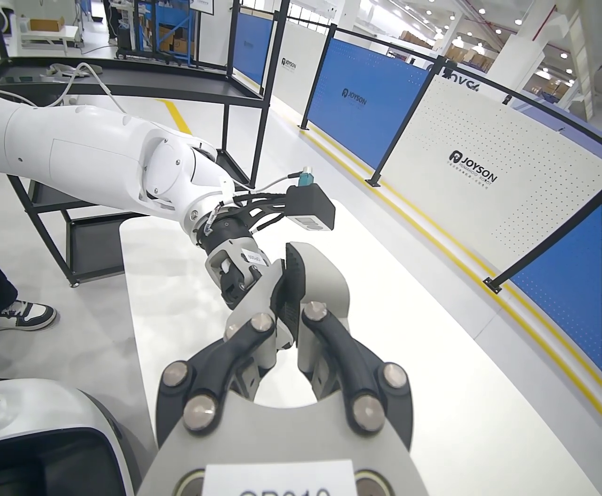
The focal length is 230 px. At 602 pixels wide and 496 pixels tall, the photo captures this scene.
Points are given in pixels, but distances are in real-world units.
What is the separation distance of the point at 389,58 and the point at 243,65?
184.9cm

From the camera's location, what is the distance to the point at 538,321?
1371 mm

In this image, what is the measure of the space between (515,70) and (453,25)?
5.679 feet

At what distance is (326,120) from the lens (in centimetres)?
210.5

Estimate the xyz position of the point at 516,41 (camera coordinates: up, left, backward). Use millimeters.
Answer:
(3871, -4272, -3815)

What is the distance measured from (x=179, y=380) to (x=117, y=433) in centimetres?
63.7

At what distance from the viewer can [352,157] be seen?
6.802 feet

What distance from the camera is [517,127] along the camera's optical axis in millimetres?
1186

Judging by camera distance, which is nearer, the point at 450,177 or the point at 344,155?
the point at 450,177

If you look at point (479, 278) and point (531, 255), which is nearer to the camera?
point (531, 255)

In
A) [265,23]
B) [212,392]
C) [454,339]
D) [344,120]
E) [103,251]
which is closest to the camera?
[212,392]

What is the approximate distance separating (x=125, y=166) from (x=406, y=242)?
163.6 cm

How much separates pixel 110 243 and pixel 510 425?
1309mm

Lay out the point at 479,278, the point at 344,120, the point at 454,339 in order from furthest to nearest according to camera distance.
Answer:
the point at 344,120
the point at 479,278
the point at 454,339

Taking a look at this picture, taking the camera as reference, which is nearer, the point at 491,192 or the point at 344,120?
the point at 491,192

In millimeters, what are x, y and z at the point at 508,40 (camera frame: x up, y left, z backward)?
(3950, -4184, -3908)

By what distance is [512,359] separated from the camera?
1185mm

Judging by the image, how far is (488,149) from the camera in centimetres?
131.0

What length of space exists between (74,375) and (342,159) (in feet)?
6.98

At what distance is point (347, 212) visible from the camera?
0.66 metres

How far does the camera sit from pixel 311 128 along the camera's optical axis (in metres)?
2.29

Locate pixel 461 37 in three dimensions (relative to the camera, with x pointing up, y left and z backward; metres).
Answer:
(4.554, -3.721, -4.628)

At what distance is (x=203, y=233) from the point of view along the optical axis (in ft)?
0.87
